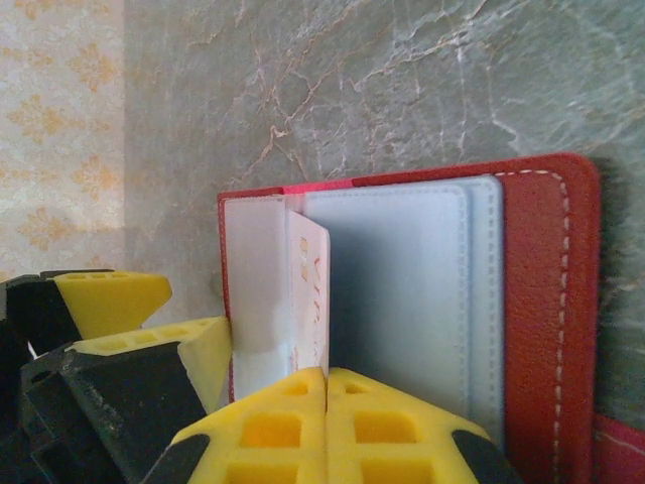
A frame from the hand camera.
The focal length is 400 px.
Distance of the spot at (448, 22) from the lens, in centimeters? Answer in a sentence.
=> The z-distance from the camera to the spot at (448, 22) is 8 cm.
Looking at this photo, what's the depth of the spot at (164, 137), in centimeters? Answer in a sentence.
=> The camera sees the spot at (164, 137) at a depth of 31 cm.
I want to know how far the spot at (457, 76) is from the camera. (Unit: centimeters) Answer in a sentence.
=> From the viewpoint of this photo, the spot at (457, 76) is 8 cm away.
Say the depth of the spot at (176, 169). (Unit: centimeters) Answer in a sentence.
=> Seen from the camera, the spot at (176, 169) lies at a depth of 28 cm.
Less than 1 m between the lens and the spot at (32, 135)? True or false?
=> True.
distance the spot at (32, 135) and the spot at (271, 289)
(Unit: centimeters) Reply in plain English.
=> Straight-line distance, the spot at (32, 135) to the spot at (271, 289): 50 cm.
